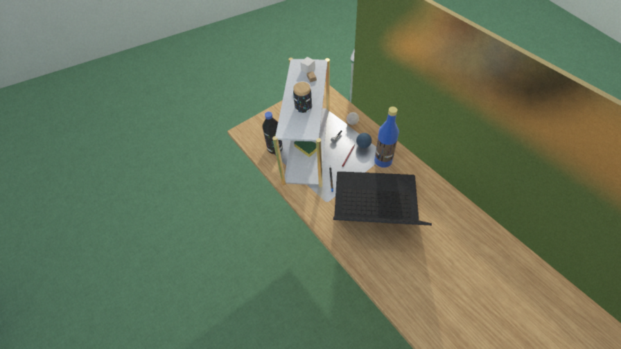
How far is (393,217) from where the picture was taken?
1394 millimetres

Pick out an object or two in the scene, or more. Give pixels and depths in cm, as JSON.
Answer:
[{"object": "block", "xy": [308, 65], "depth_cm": 143.5}, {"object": "bottle", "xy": [387, 140], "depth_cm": 140.1}, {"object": "jar", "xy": [302, 97], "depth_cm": 127.9}, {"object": "sponge", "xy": [305, 147], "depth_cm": 157.6}]

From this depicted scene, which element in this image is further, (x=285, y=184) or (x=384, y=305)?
(x=285, y=184)

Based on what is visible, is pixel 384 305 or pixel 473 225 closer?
pixel 384 305

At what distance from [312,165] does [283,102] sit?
30.8 centimetres

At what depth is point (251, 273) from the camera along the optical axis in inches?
88.59

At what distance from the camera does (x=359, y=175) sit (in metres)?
1.510

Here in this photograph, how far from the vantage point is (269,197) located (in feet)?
8.392

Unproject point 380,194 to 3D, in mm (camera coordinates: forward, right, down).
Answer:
(1454, 278, 78)

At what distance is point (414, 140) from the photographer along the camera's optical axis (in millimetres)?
1914

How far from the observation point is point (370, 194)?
1.455 m

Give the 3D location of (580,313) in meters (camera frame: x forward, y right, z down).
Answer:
(1.180, 0.864, 0.445)

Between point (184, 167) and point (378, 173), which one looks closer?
point (378, 173)

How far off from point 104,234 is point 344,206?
6.029 ft

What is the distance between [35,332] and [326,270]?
170.7 centimetres

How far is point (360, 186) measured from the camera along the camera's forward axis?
1479 millimetres

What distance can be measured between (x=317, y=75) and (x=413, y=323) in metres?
0.968

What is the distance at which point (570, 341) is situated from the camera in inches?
44.69
